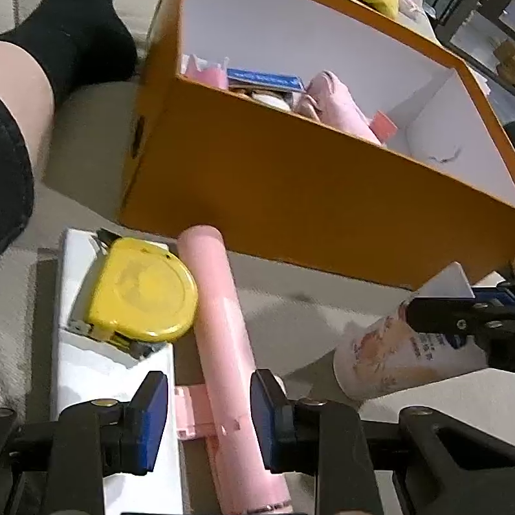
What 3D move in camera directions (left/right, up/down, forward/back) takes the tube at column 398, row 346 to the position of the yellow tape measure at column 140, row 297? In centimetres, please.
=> left by 12.7 / up by 2.8 / back by 2.9
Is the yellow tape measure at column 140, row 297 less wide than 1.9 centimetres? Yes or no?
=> No
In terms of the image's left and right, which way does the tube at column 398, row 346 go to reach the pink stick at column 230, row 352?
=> left
